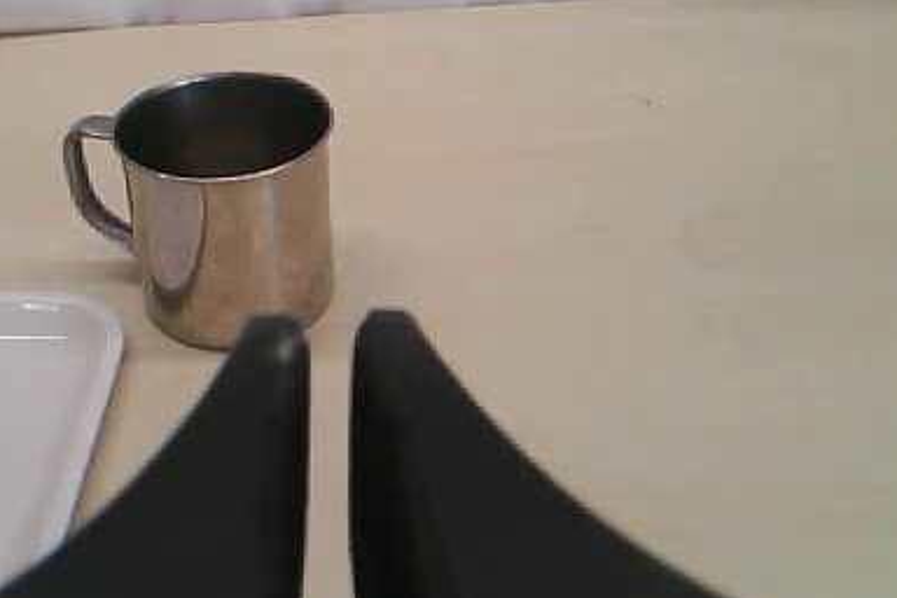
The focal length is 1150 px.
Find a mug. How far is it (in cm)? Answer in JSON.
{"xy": [227, 234], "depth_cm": 40.6}
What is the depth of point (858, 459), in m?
0.372
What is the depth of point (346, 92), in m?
0.617
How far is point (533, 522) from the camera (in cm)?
7.6
